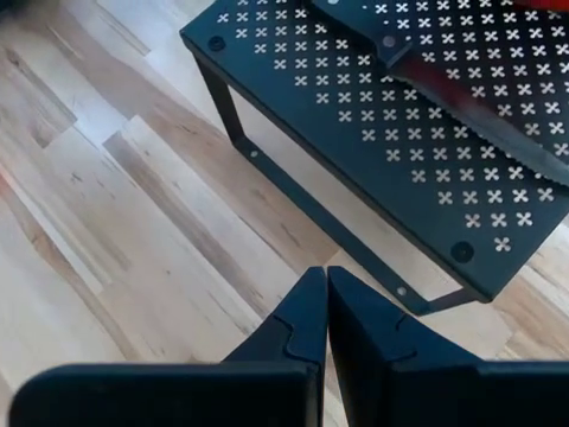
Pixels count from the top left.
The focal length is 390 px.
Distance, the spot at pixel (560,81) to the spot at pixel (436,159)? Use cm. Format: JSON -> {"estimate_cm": 7.6}
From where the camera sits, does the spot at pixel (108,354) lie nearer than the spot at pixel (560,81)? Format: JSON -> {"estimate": false}
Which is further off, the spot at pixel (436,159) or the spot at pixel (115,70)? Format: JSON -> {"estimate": "spot at pixel (115,70)"}
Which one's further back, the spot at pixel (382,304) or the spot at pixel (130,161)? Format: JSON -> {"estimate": "spot at pixel (130,161)"}
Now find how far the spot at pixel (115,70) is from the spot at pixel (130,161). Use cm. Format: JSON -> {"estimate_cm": 10.6}
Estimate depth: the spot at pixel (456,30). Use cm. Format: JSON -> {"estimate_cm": 20.3}
